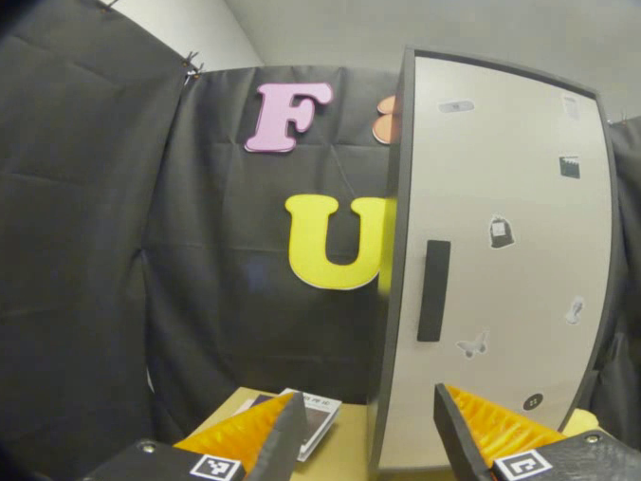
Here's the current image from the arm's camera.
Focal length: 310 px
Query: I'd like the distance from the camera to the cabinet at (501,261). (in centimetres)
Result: ~37.6 centimetres.
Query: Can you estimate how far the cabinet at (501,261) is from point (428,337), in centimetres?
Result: ~16.3 centimetres.
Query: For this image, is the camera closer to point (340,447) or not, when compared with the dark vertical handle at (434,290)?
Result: No.
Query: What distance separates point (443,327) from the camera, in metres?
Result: ~0.384 metres.
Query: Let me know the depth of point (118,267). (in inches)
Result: ~35.5 inches.
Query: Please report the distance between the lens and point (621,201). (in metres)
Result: ~0.756 metres.
